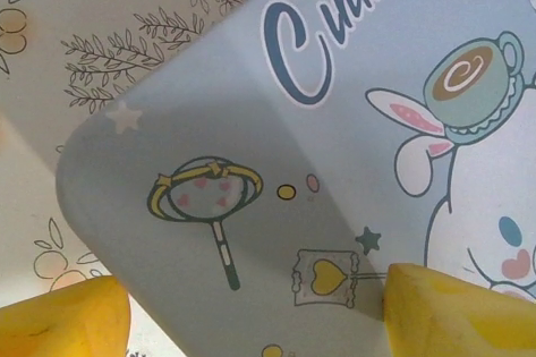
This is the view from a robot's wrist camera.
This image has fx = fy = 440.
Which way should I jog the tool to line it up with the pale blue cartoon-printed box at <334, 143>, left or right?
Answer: Right.
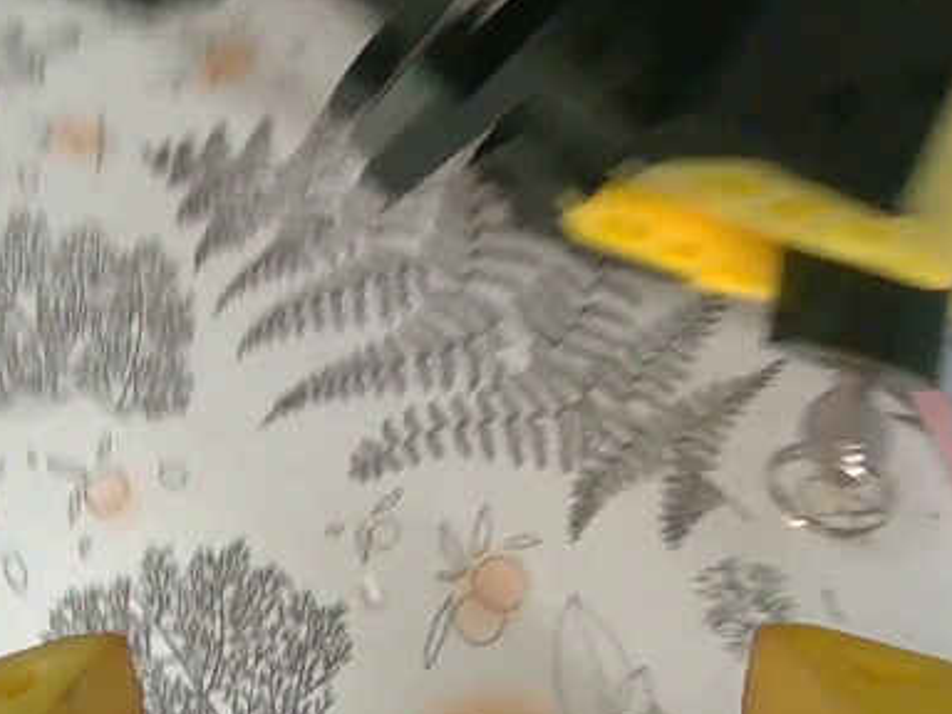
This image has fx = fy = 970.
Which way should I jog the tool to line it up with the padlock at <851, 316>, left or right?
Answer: Right.
